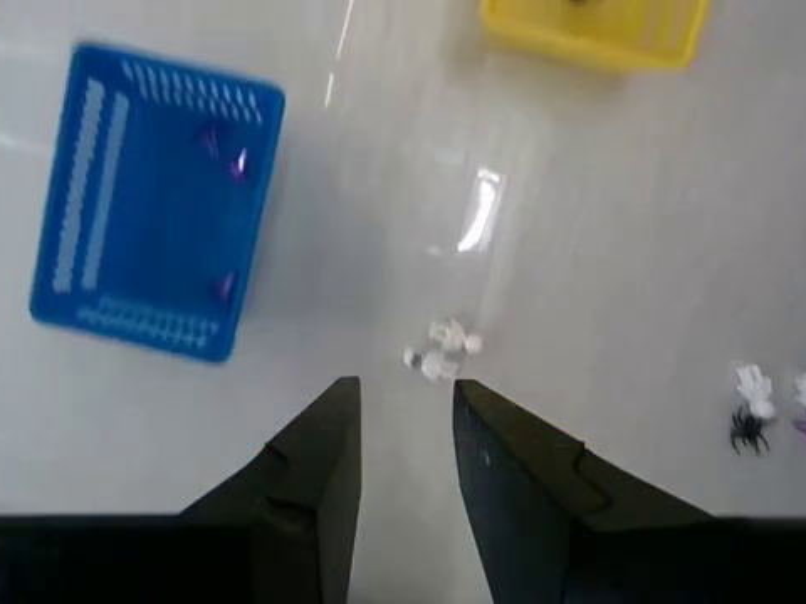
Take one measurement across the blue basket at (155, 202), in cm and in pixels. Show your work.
True span: about 15.2 cm
Opposite edges: (122, 339), (183, 64)
Span in the image = sqrt((183 - 122)^2 + (339 - 64)^2) = 282 px
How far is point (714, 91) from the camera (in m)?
0.336
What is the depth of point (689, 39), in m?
0.278
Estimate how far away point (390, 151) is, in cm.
34.1
